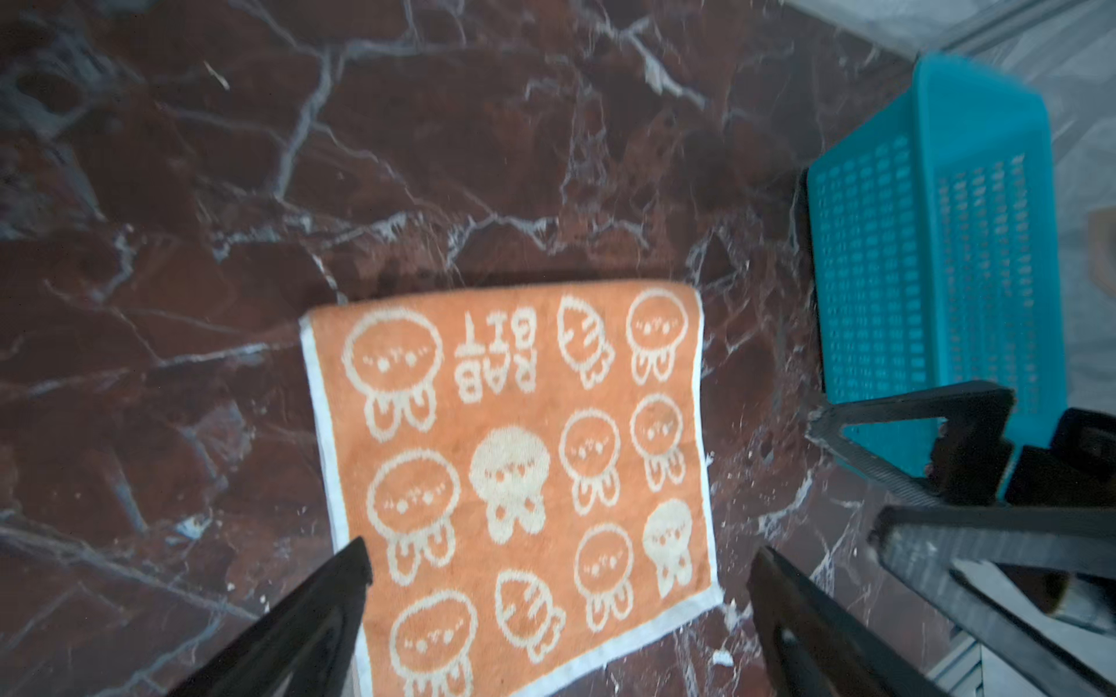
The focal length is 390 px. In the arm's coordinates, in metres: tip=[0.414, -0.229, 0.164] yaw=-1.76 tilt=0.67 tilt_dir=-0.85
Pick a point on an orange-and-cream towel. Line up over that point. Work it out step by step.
Orange-and-cream towel: at (509, 415)
Spot straight below the gripper: (440, 452)
Gap right in the image: about 0.041 m
Gap up in the image: about 0.018 m
Image right, in the arm's axes = (cos(yaw), sin(yaw)) = (cos(-1.76), sin(-1.76)) = (-0.188, -0.982)
Image up, in the arm's axes = (-sin(yaw), cos(yaw)) = (0.982, -0.188)
Move = gap right * image right + gap up * image up = 0.041 * (-0.188, -0.982) + 0.018 * (0.982, -0.188) = (0.010, -0.044) m
Target = tip + move = (0.414, -0.229) + (0.010, -0.044) = (0.424, -0.273) m
Distance to move = sqrt(0.010^2 + (-0.044)^2) = 0.045 m
Lined up to begin with (within 0.02 m)? 0.045 >= 0.02, so no
